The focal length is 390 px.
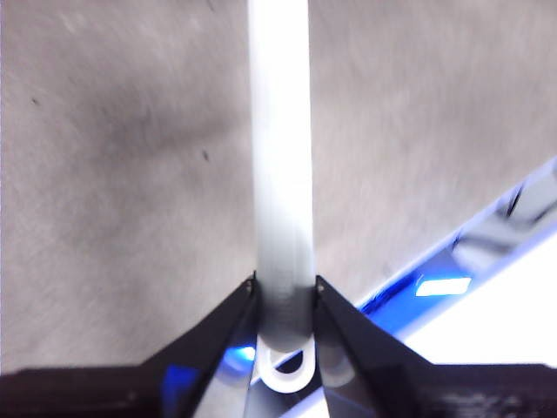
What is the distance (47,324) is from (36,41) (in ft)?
0.65

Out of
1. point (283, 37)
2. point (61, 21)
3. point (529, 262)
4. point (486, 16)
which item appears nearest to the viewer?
point (283, 37)

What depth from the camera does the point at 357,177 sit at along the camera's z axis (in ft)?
1.00

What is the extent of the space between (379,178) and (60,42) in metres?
0.26

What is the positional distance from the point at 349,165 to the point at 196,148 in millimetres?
116

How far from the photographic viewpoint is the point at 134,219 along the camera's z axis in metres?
0.28

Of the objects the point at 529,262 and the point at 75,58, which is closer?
the point at 75,58

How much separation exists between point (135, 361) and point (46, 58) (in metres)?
0.22

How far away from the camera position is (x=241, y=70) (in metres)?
0.30

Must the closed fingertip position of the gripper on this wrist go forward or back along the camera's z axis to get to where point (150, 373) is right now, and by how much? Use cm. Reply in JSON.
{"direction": "back", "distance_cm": 6.6}

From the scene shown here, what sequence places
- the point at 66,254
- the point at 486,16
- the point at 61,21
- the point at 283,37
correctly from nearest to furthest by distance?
the point at 283,37 < the point at 66,254 < the point at 61,21 < the point at 486,16

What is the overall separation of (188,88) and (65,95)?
8.5 centimetres

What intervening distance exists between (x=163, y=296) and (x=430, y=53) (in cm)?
28.2

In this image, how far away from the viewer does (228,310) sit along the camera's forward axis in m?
0.10

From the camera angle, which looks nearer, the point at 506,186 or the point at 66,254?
the point at 66,254

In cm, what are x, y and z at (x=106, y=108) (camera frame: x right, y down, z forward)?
(-12.8, -7.2, 28.4)

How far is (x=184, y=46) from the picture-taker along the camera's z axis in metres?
0.30

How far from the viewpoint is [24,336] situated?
25.8 cm

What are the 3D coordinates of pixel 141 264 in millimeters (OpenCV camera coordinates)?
(-99, 38, 274)

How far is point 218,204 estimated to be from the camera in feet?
0.94

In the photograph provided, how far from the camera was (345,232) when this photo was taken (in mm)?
296

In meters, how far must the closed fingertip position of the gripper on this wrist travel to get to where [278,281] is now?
0.01

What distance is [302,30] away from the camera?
11.4 cm

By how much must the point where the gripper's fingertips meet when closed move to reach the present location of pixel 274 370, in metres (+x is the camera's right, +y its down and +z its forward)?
(-0.004, 0.021, 0.002)

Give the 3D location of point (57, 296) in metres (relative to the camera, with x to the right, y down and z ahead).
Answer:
(-0.151, 0.058, 0.264)

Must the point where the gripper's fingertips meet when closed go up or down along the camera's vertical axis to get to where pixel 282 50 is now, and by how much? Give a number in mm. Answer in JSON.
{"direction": "up", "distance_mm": 74}
